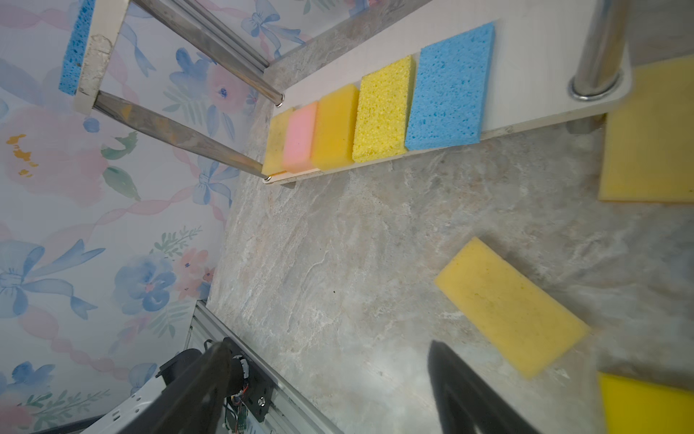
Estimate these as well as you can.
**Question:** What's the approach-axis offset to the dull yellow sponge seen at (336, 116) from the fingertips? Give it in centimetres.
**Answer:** 32.6 centimetres

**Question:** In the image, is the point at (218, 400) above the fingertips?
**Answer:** No

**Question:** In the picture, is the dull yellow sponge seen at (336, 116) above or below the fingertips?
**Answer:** Above

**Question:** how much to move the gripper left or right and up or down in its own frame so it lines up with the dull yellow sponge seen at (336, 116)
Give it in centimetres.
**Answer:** Right 1.5 centimetres / up 5.0 centimetres

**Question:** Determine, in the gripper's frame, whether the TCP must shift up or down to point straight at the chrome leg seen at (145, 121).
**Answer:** Up

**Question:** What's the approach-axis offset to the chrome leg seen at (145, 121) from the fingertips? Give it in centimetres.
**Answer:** 30.8 centimetres

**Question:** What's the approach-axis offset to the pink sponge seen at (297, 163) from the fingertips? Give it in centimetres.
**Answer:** 33.9 centimetres

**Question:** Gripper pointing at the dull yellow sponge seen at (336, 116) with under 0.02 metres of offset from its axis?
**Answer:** No

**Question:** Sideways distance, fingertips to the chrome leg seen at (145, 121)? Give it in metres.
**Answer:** Left 0.255 metres

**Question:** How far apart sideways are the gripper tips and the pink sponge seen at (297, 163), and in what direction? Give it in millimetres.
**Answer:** Left 48 millimetres

